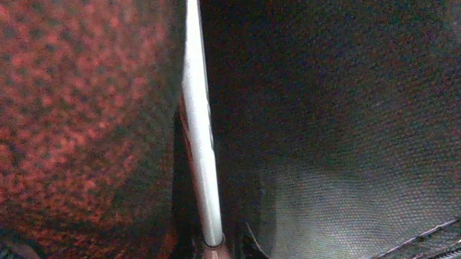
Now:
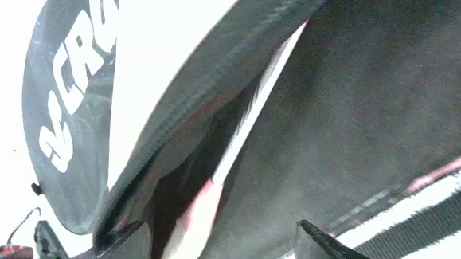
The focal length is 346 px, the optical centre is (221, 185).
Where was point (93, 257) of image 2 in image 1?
on the gripper
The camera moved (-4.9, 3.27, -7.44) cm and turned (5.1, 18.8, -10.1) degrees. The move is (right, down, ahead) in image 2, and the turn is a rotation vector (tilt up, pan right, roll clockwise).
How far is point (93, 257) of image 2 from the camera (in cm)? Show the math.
Same point in image 1: it moves with the camera, so can't triangulate
Depth ≈ 10.1 cm
